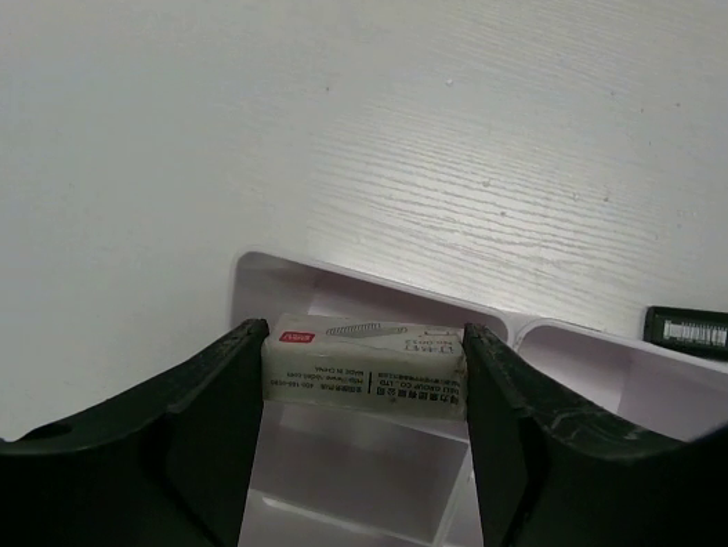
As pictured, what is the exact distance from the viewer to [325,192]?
31.6 cm

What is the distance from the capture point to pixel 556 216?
0.303m

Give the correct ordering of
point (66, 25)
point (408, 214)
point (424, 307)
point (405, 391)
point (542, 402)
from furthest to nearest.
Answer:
point (66, 25), point (408, 214), point (424, 307), point (405, 391), point (542, 402)

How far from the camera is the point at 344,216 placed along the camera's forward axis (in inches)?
12.38

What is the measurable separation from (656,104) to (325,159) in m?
0.191

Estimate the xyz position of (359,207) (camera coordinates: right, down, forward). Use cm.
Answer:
(-0.2, -3.8, 31.4)

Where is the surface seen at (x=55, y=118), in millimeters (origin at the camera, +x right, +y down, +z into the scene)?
(-186, -94, 332)

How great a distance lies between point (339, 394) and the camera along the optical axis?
0.455 feet

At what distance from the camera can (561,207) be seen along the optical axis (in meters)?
0.303

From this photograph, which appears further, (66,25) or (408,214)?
(66,25)

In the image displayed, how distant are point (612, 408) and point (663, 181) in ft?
0.429

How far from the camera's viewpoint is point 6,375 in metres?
0.332

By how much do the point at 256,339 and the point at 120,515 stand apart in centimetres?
6.7

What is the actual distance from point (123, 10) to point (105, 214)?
12.4cm

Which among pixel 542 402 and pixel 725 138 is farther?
pixel 725 138

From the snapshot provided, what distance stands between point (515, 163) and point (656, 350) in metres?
0.163

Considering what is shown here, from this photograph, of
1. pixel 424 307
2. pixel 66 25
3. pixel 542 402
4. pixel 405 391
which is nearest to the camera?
pixel 542 402

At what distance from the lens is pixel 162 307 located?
1.063 ft

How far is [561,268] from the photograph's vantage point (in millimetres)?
302

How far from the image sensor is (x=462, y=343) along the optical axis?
143mm

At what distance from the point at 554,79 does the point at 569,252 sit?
3.90 inches

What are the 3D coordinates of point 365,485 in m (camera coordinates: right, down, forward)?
(0.001, 0.103, 0.262)

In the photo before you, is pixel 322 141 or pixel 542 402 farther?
pixel 322 141
